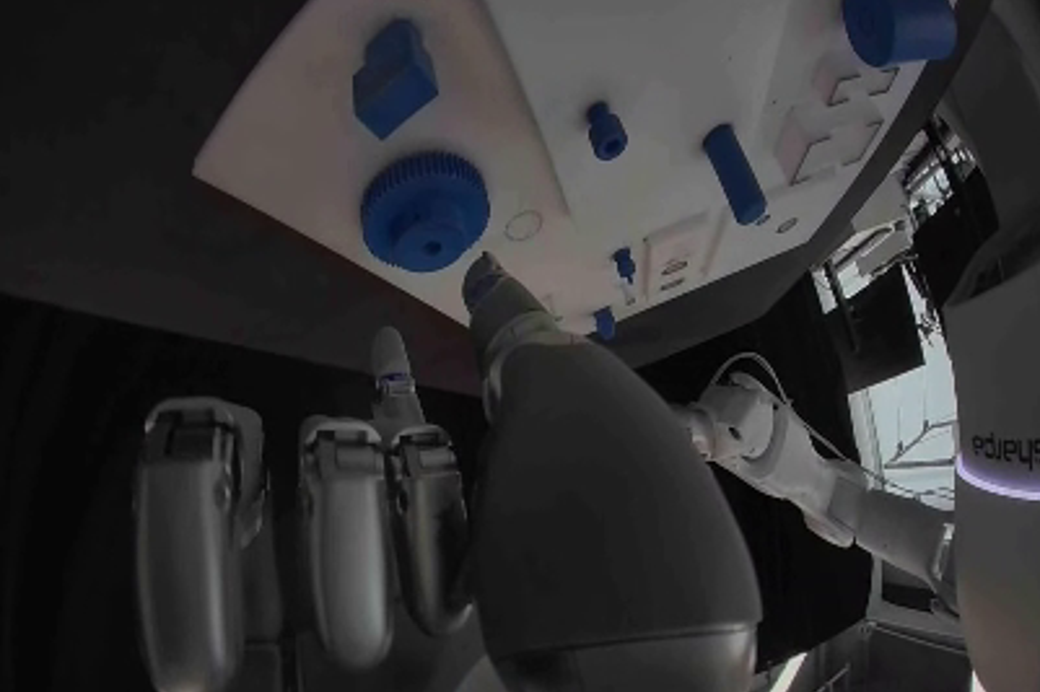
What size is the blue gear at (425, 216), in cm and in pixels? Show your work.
Actual size ≈ 4.6 cm
Edges: (425, 154), (425, 270)
Apparent size = 270 - 154 = 116 px
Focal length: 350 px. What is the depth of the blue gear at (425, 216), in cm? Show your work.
Depth = focal length · actual size / apparent size = 350 · 4.6 / 116 = 13.9 cm
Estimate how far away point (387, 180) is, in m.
0.130
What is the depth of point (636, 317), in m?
0.402
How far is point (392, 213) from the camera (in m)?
0.138
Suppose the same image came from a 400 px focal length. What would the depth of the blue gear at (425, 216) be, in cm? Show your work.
Depth = focal length · actual size / apparent size = 400 · 4.6 / 116 = 15.9 cm
